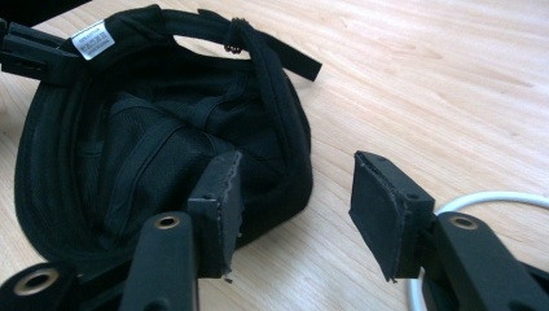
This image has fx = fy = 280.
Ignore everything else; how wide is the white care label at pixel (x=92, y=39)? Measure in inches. Probably around 0.9in.
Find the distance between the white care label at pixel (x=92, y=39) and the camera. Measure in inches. Somewhere near 7.8in.
